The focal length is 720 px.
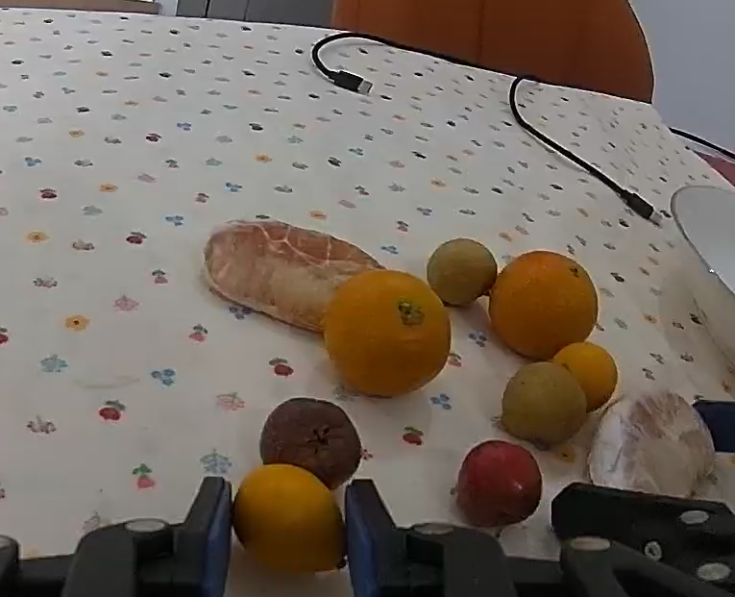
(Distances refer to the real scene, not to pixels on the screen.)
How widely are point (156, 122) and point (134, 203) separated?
0.080 metres

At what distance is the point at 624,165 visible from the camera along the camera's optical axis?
0.491 meters

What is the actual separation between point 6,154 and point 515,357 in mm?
231

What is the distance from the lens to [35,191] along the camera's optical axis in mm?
264

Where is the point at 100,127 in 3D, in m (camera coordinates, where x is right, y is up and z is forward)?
(-0.127, 0.083, 0.320)

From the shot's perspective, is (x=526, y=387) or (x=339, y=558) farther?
(x=526, y=387)

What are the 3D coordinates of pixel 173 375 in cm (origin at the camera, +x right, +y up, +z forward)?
(-5.8, -2.3, 20.7)

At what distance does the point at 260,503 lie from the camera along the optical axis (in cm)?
14.3

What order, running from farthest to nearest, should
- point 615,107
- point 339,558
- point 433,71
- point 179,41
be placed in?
point 615,107 → point 433,71 → point 179,41 → point 339,558

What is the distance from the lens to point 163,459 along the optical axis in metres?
0.181

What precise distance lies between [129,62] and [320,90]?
11.9 cm

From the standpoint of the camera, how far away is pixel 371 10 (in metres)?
0.580

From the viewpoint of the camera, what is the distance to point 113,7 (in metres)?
1.483

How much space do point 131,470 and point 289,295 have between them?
3.39 inches

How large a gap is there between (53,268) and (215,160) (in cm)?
11.5

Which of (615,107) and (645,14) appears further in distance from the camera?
(645,14)

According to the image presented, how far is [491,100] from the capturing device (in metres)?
0.521

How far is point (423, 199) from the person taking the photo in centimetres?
34.5

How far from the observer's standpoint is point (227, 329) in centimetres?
23.2

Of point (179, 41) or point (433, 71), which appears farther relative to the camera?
point (433, 71)

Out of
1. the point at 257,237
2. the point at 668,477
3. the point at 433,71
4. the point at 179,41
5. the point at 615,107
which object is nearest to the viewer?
the point at 668,477

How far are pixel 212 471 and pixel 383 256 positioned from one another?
13.9cm

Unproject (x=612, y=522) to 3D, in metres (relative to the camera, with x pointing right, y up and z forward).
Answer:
(0.065, -0.058, 0.174)
